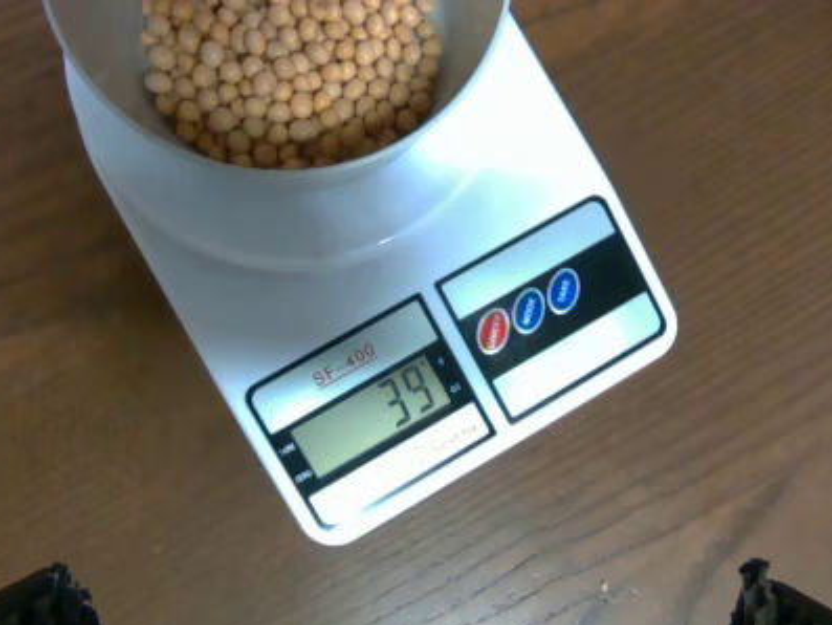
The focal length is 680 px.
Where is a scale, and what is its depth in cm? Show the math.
Location: (418, 296)
Edges: (165, 291), (546, 74)
Size in pixels = √((546 - 165)² + (291 - 74)²) = 438 px
True size ≈ 15.1 cm
Depth = focal length × true size / size in pixels = 680 × 15.1 / 438 = 23.4 cm
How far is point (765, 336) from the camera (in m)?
0.262
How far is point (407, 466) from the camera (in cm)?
23.1
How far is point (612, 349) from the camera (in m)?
0.241
